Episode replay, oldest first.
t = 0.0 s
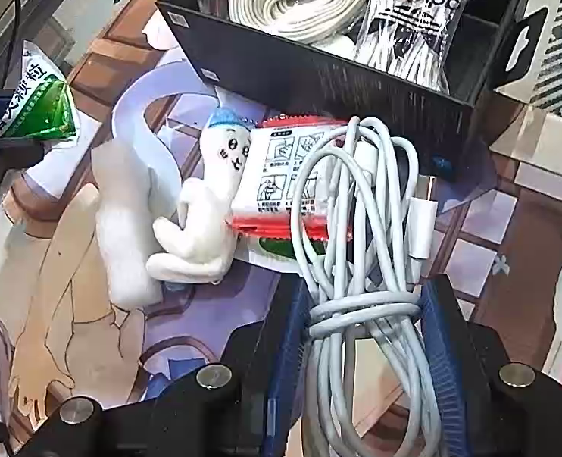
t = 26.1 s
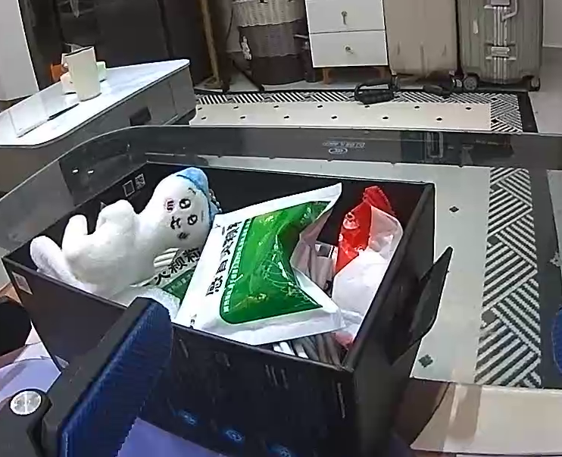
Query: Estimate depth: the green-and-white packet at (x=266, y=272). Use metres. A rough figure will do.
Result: ~0.17 m
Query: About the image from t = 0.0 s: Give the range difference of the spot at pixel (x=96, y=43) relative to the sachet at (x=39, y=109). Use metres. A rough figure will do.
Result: ~0.14 m
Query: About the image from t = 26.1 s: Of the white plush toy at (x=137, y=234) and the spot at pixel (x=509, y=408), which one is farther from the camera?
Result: the white plush toy at (x=137, y=234)
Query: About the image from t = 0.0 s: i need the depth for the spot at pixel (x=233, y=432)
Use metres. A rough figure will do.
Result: ~0.08 m
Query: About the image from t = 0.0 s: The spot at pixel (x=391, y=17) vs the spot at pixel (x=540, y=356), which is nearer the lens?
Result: the spot at pixel (x=540, y=356)
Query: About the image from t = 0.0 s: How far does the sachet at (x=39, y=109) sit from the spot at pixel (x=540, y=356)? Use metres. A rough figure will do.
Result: ~0.27 m
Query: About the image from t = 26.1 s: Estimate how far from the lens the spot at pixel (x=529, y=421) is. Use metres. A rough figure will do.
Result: ~0.16 m
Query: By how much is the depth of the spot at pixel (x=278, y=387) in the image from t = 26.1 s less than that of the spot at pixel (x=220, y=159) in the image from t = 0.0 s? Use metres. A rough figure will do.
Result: 0.10 m
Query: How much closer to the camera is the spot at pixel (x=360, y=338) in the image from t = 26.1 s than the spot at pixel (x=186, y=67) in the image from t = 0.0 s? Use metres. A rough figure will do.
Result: 0.17 m
